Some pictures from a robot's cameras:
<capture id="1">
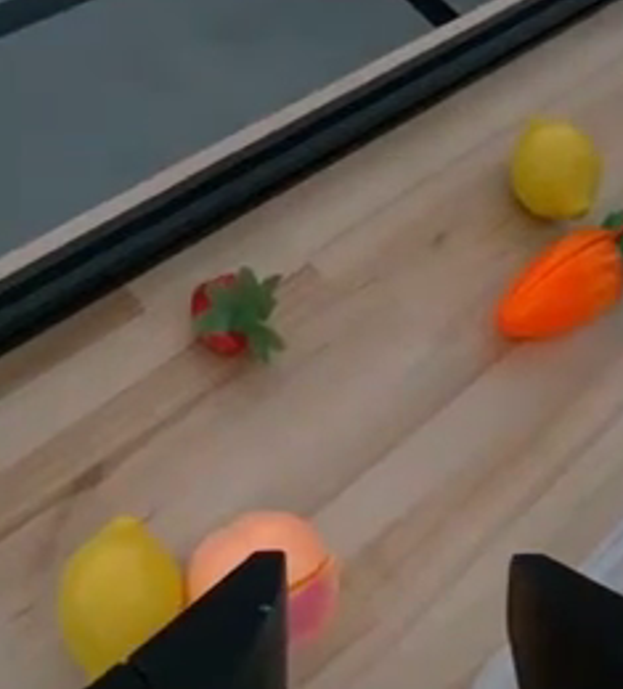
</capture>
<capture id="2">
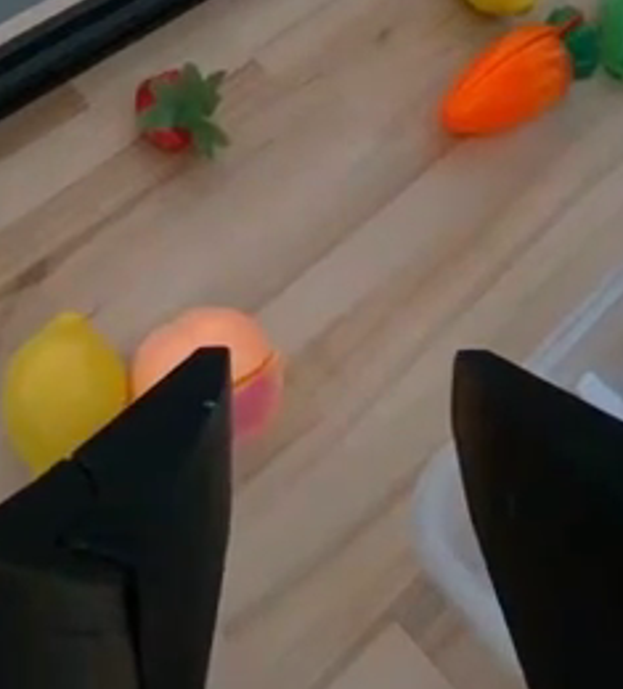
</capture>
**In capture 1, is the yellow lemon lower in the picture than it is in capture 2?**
Yes

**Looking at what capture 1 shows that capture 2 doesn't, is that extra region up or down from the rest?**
Up

